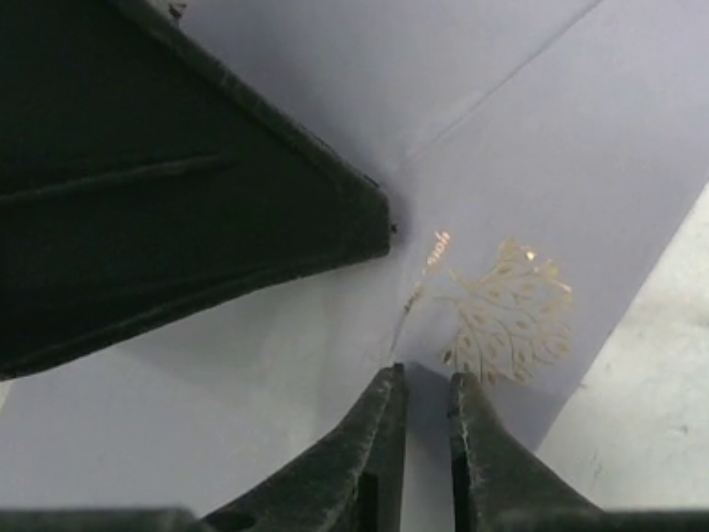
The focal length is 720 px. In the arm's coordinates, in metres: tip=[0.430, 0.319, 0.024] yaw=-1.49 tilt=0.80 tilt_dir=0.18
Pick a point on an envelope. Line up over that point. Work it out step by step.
Envelope: pixel (538, 42)
Where the gripper would land: (435, 386)
Offset right in the image ≈ 0.023 m
Offset up in the image ≈ 0.069 m
Image right, in the arm's axes = (cos(yaw), sin(yaw)) = (cos(-1.49), sin(-1.49)) = (0.081, -0.997)
Image up, in the arm's axes = (-sin(yaw), cos(yaw)) = (0.997, 0.081)
Move = offset right × image right + offset up × image up = 0.023 × (0.081, -0.997) + 0.069 × (0.997, 0.081) = (0.071, -0.017) m
Target = tip + move = (0.430, 0.319) + (0.071, -0.017) = (0.501, 0.302) m
Length of the move = √(0.071² + (-0.017)²) = 0.073 m
Lined up already (within 0.02 m)? 0.073 ≥ 0.02, so no
